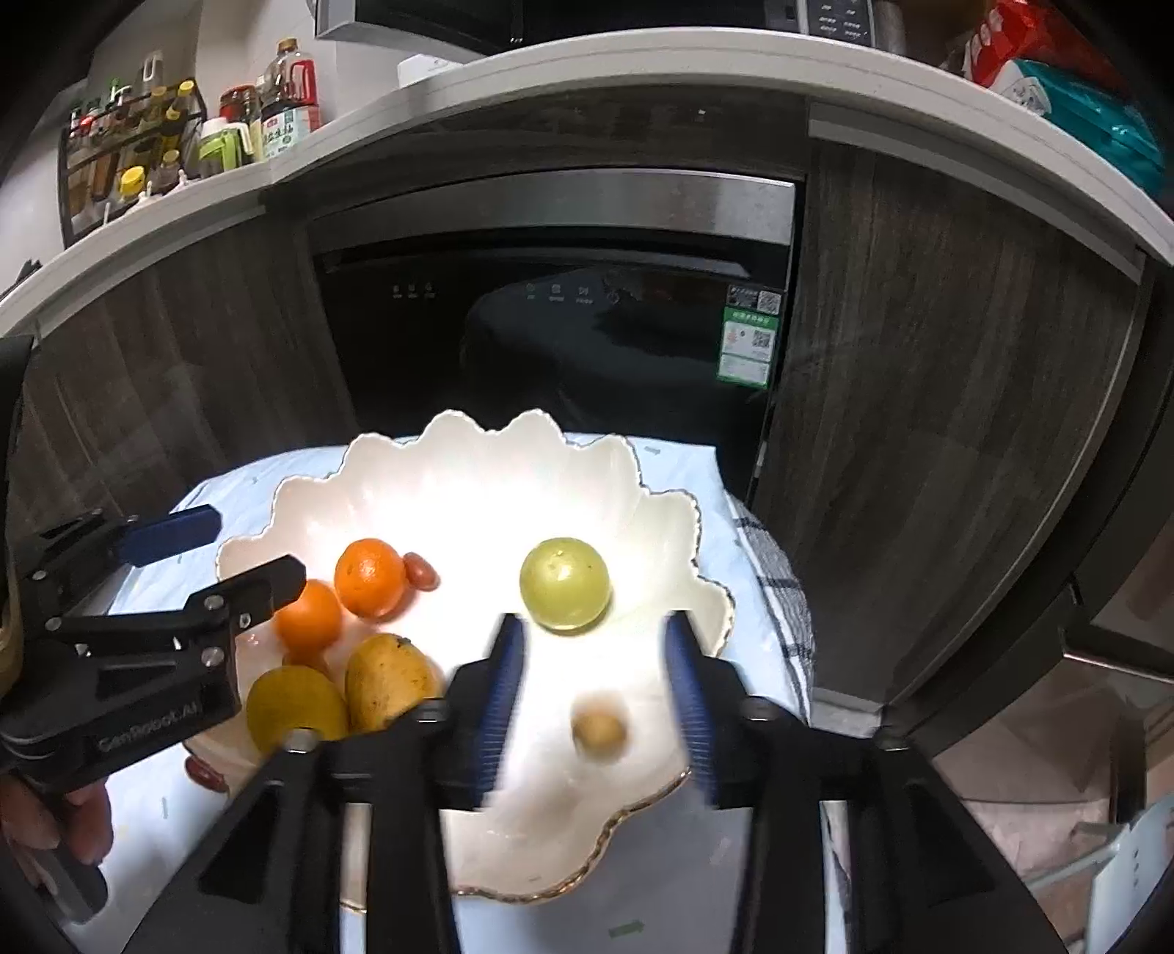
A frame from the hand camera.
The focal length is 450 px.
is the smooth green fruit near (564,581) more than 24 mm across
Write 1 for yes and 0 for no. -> 1
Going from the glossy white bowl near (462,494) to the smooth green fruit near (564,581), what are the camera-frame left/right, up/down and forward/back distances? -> 73 mm to the right, 44 mm down, 75 mm back
